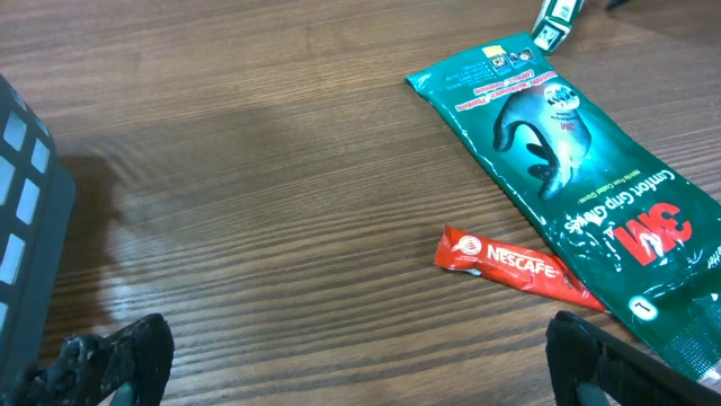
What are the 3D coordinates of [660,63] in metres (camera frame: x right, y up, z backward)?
(0.299, 0.140, -0.362)

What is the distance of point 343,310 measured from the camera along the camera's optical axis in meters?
0.237

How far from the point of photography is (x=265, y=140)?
30.3cm

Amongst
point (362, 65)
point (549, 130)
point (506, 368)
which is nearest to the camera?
point (506, 368)

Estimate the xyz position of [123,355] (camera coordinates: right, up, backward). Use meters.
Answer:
(-0.050, -0.032, -0.076)

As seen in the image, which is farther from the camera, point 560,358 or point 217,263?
point 217,263

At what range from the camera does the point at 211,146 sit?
299 mm

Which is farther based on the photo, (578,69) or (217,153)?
(578,69)

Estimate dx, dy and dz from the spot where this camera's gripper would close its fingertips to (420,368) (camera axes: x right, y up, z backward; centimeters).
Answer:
(3.7, -6.6, -12.6)

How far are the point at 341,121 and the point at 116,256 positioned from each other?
19.7 cm

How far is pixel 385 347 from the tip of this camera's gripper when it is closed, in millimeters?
143

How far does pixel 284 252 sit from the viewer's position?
0.255 meters

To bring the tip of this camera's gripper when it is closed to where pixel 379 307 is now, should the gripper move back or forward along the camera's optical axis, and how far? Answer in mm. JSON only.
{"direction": "forward", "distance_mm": 143}

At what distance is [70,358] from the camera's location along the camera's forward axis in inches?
2.75

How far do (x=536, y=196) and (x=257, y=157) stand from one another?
8.59 inches

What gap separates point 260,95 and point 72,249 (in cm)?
18.6

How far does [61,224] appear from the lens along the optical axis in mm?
250

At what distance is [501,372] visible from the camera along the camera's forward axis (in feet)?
0.723

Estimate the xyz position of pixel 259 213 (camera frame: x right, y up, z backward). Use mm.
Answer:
(-75, -7, -269)

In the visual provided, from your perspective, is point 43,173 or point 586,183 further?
point 586,183

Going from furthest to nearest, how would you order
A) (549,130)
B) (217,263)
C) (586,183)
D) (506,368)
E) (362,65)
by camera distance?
(362,65), (549,130), (586,183), (217,263), (506,368)

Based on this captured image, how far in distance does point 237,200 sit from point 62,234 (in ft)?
0.386

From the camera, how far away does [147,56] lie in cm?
34.9

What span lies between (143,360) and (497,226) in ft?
0.786

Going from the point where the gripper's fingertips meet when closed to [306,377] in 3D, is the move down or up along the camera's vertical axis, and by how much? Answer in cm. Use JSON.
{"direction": "down", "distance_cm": 7.0}

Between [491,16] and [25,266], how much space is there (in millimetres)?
449

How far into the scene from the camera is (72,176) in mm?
281
